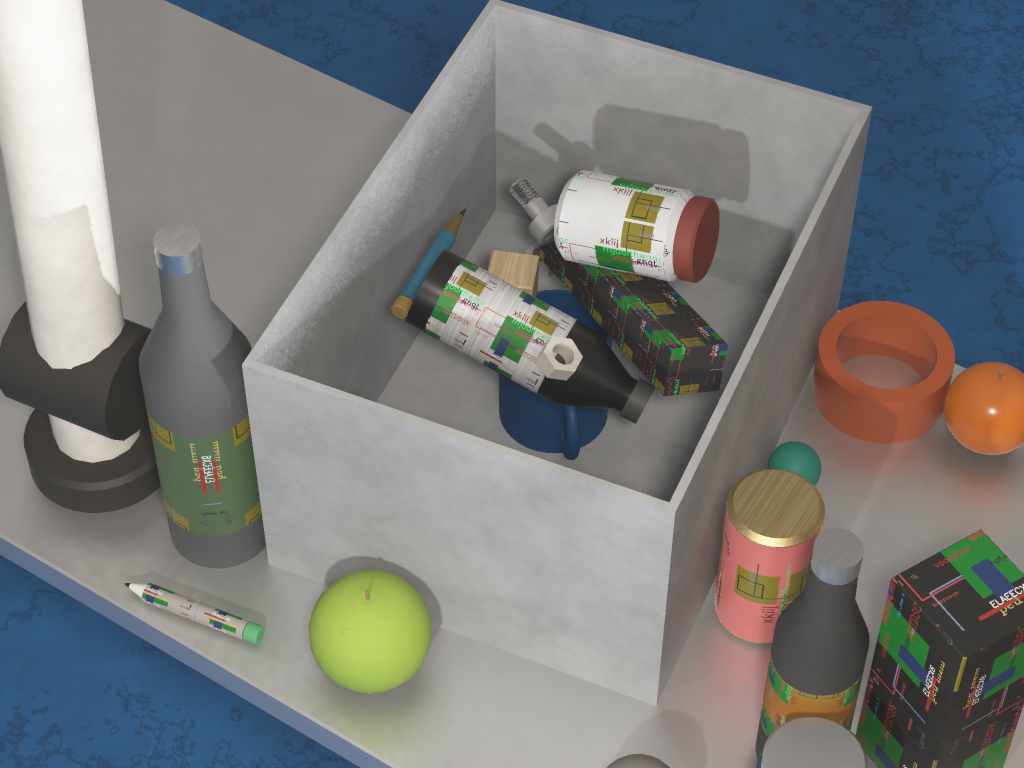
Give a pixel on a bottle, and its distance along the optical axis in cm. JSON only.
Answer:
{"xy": [519, 337], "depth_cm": 155.5}

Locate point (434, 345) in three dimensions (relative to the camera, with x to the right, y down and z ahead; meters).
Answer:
(-0.061, -0.030, 1.750)

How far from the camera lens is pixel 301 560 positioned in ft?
5.230

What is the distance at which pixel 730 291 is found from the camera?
5.868ft

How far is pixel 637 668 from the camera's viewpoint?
1.515 m

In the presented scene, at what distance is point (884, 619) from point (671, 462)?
30.3 cm

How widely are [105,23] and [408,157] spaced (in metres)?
0.515

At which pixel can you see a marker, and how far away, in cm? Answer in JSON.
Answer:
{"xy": [199, 612], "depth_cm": 157.3}

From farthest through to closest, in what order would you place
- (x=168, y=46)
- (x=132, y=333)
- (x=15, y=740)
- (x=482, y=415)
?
(x=15, y=740), (x=168, y=46), (x=482, y=415), (x=132, y=333)

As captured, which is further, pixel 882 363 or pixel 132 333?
pixel 882 363

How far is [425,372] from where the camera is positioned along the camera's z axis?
5.682ft

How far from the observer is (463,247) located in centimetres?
179.7

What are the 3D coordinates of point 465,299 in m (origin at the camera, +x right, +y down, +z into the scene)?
(-0.032, -0.059, 1.557)

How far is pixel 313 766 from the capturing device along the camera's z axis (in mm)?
2299

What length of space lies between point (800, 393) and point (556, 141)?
0.903 feet

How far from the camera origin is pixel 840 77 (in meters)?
2.987

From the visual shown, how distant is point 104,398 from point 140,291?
0.256m

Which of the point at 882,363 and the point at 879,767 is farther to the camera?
the point at 882,363

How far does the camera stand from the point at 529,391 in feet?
5.358
